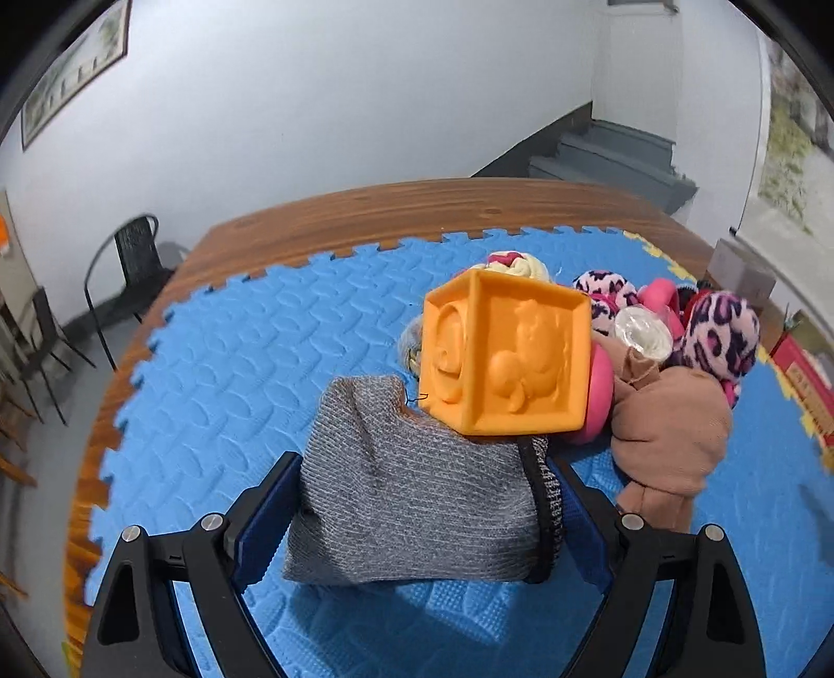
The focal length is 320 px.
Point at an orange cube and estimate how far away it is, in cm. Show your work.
Pixel: (505, 342)
Endpoints: (500, 435), (510, 275)
Size in pixels = √((510 - 500)² + (435 - 275)²) = 160 px
Physical size ≈ 5.3 cm
Depth = focal length · physical size / size in pixels = 320 · 5.3 / 160 = 10.6 cm
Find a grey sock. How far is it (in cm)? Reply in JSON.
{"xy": [401, 497], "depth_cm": 9.5}
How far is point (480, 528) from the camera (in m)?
0.092
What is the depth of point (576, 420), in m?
0.112
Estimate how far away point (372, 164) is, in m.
1.481
